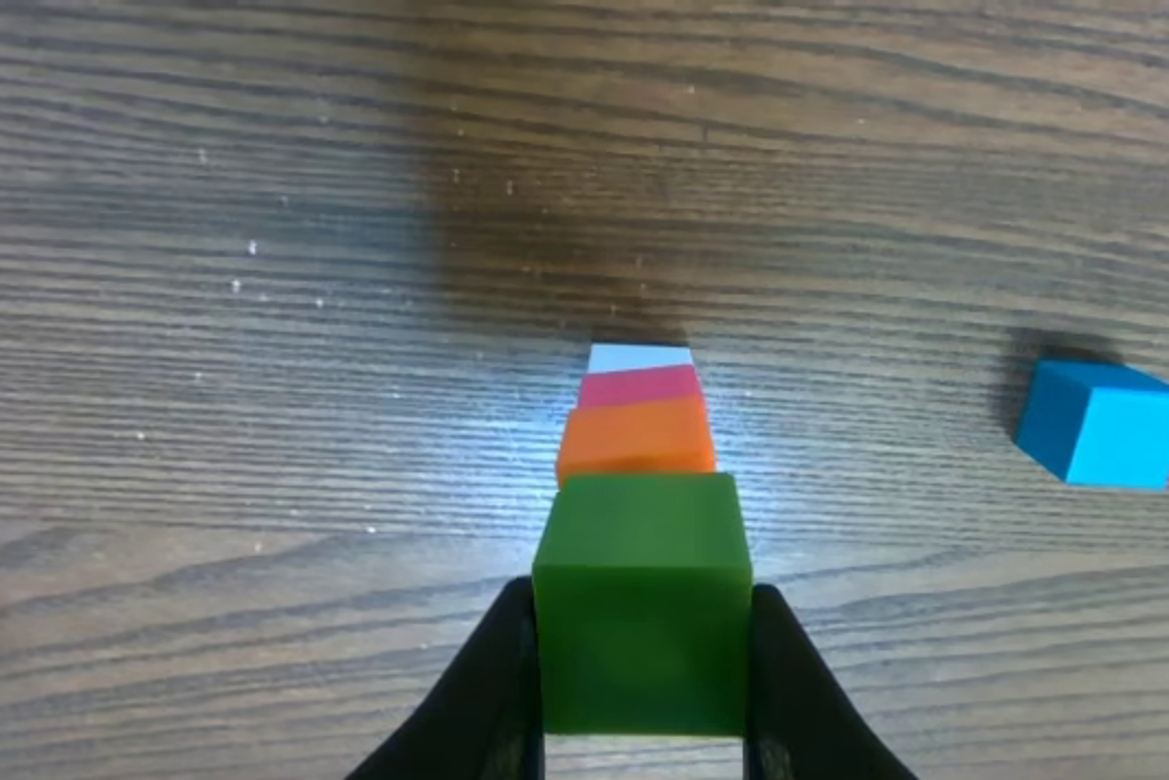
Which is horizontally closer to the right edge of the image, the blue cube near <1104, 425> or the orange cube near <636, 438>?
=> The blue cube.
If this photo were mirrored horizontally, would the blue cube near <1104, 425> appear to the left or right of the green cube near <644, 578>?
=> Left.
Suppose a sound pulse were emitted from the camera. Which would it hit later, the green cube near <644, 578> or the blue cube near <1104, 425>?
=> The blue cube.
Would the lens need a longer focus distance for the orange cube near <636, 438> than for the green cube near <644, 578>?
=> Yes.
